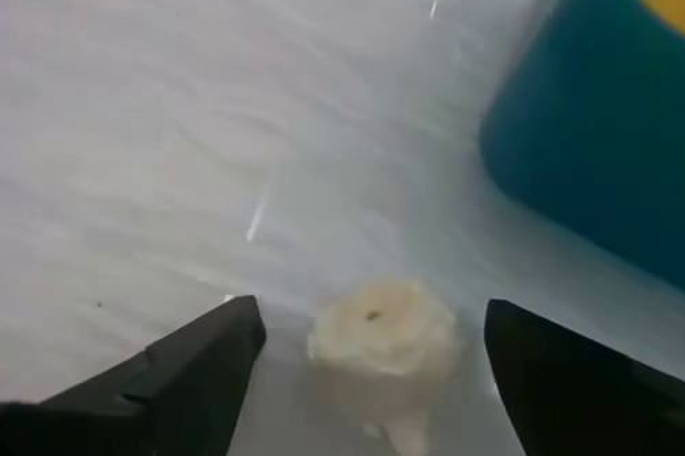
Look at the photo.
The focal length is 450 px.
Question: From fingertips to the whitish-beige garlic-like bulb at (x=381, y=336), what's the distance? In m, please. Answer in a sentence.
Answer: Right now, the whitish-beige garlic-like bulb at (x=381, y=336) is 0.015 meters from the gripper tips.

